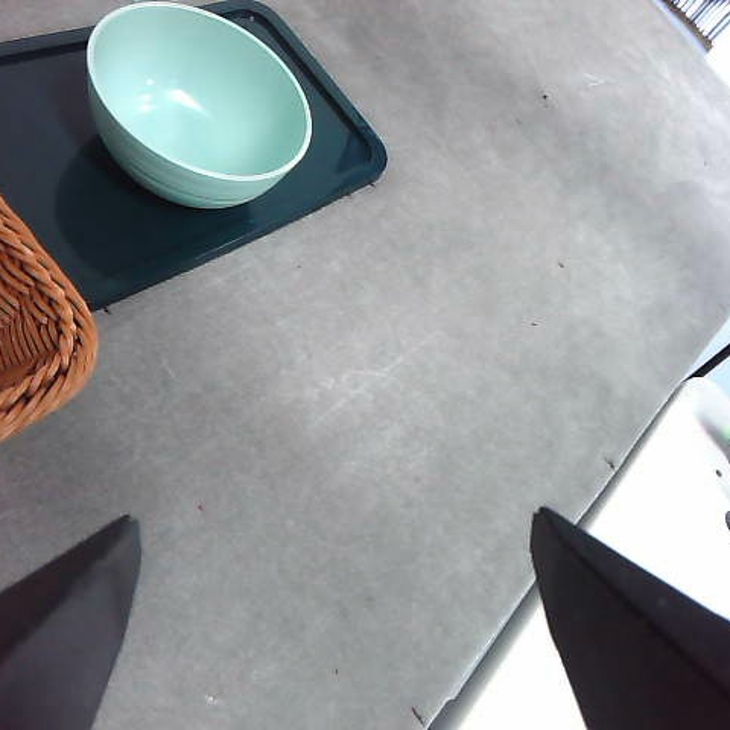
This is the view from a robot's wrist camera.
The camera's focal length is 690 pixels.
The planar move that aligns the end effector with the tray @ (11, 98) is 7.0 in left and 3.0 in up.
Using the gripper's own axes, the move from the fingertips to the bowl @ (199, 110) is 3.4 in left, 2.7 in up and 13.9 in forward.
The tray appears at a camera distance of 14.9 in.
